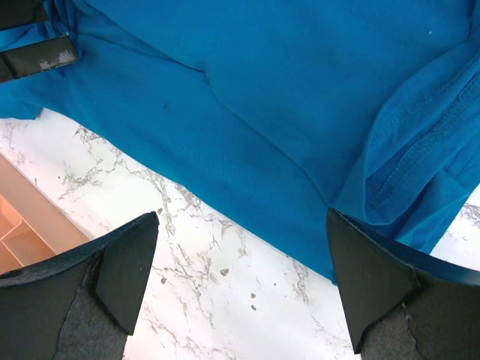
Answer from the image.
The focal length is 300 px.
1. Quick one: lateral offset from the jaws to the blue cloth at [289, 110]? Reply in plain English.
Best guess: 34 millimetres to the right.
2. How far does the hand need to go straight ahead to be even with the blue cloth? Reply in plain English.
90 millimetres more.
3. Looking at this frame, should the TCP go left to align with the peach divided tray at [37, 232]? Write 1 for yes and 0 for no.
1
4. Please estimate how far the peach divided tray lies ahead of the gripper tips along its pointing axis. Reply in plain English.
95 millimetres.
